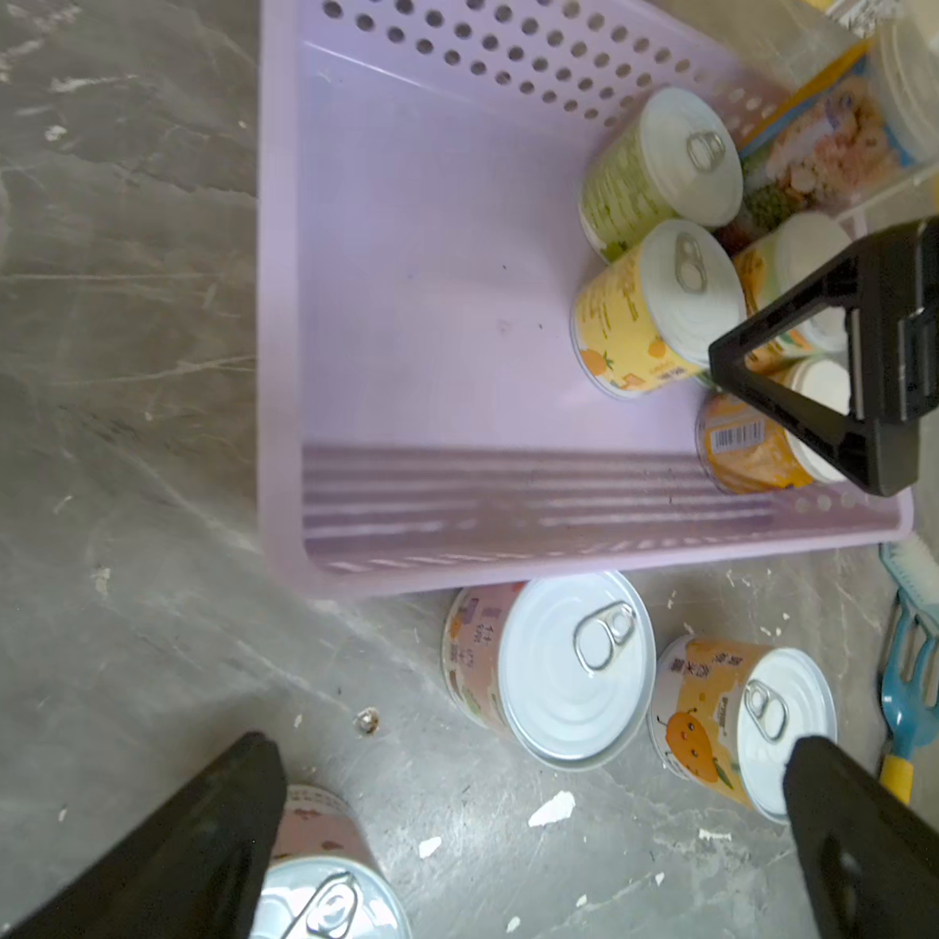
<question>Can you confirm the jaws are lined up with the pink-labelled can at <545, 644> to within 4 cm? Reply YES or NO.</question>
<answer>NO</answer>
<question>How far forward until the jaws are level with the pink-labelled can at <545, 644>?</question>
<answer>9.5 cm</answer>
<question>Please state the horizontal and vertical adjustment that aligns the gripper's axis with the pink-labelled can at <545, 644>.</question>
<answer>0.8 cm right, then 6.6 cm down</answer>
